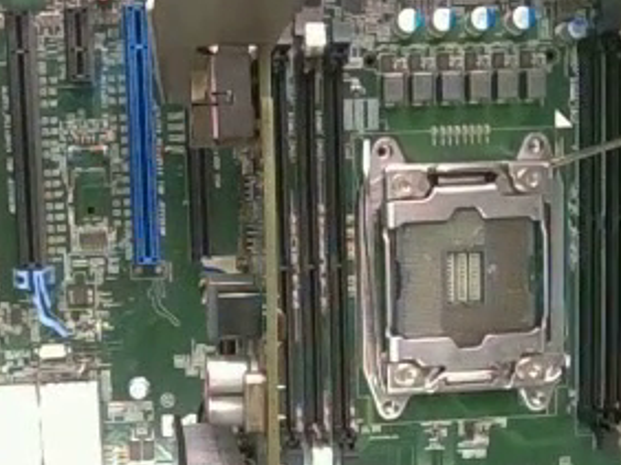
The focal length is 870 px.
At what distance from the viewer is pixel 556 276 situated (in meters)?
0.34

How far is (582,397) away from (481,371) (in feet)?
0.13

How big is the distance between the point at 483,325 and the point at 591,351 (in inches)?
1.66

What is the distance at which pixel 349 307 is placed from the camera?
322mm

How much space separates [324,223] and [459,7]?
91 millimetres

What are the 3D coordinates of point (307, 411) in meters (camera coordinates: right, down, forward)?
(-0.002, 0.066, 0.320)

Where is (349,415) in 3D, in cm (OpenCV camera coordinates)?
(1.4, 6.7, 32.1)

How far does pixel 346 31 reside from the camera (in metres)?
0.30

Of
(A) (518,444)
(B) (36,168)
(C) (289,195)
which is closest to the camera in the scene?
(B) (36,168)

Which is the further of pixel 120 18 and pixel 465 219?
pixel 465 219

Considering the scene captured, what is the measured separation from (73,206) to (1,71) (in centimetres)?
5.4

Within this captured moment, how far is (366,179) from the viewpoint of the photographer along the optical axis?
31.9 centimetres

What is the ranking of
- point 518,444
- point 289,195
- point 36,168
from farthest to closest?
point 518,444, point 289,195, point 36,168

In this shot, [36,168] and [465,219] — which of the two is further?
[465,219]

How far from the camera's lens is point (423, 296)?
326 mm

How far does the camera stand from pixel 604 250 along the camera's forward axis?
1.114ft

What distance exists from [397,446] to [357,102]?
0.419 ft

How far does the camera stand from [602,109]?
1.104ft

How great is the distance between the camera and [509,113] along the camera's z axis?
332 mm

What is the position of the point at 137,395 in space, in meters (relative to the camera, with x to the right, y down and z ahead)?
(-0.063, 0.059, 0.308)

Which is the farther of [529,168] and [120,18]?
[529,168]

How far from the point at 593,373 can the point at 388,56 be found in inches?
5.51

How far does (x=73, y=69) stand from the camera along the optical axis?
0.29m
